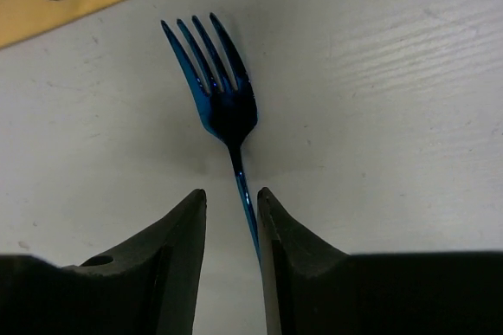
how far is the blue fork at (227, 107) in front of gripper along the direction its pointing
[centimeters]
2.0 cm
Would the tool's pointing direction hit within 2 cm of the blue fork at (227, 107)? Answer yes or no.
No
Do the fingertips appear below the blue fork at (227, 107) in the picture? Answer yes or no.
Yes
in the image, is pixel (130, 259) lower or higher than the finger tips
Lower
